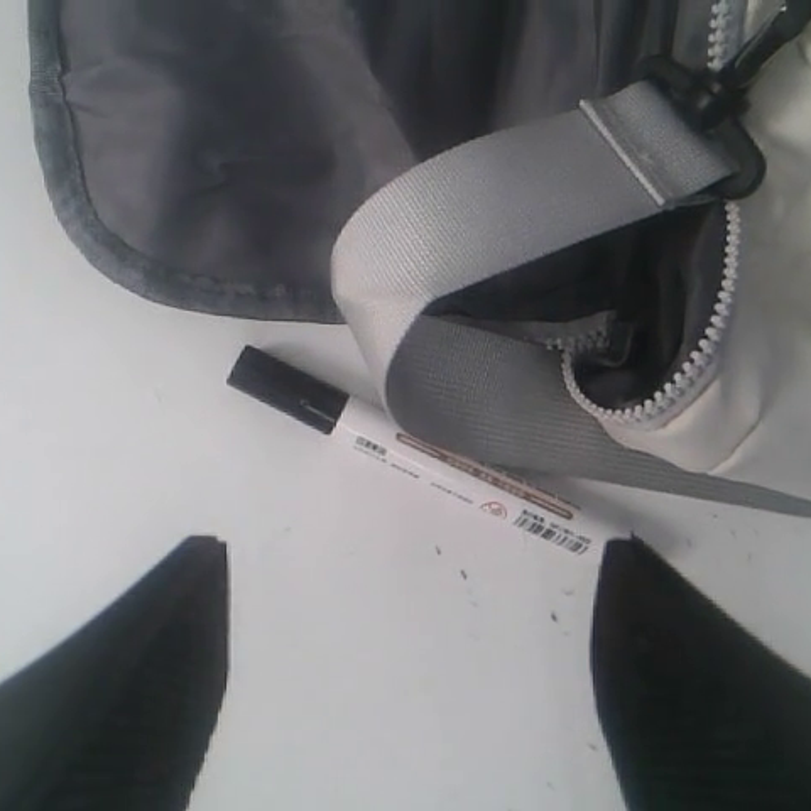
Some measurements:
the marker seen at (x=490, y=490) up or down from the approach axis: down
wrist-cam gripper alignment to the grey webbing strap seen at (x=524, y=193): right: 0.026 m, then up: 0.040 m
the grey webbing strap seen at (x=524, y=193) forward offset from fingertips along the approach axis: 0.106 m
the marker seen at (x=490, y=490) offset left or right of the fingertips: right: 0.022 m
